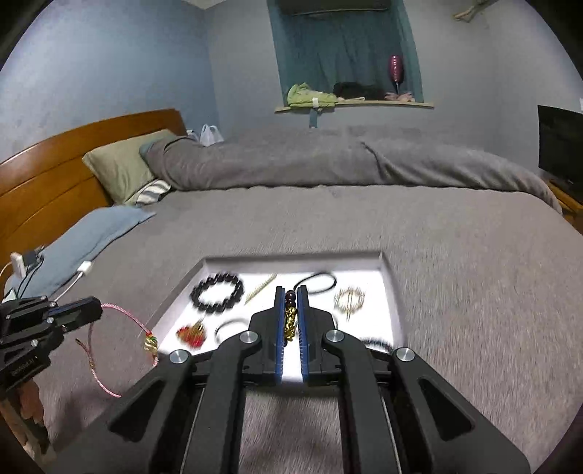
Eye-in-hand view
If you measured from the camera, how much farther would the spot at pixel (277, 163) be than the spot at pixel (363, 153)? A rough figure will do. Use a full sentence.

The spot at pixel (277, 163) sits deeper in the scene than the spot at pixel (363, 153), by 11 centimeters.

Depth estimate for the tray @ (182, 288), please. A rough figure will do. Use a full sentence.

The distance between the camera and the tray @ (182, 288) comes out to 31 centimeters.

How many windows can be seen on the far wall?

Just one.

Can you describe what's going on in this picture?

Black robotic grippers reach over a bed with a grey cover, where a white tray holds bracelets and other small accessories, and one gripper holds a pink loop.

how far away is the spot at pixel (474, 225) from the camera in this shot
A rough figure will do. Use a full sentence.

The distance between the lens and the spot at pixel (474, 225) is 36 centimeters.

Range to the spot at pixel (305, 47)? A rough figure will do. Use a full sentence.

The z-distance from the camera to the spot at pixel (305, 47) is 201 centimeters.

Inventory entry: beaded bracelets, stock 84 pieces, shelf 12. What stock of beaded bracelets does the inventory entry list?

The entry lists a stock of 84 pieces.

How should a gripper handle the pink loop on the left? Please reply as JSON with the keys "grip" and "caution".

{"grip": "pinch the band gently and lift it slowly", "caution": "avoid pulling hard or snagging it, since it looks thin and flexible"}

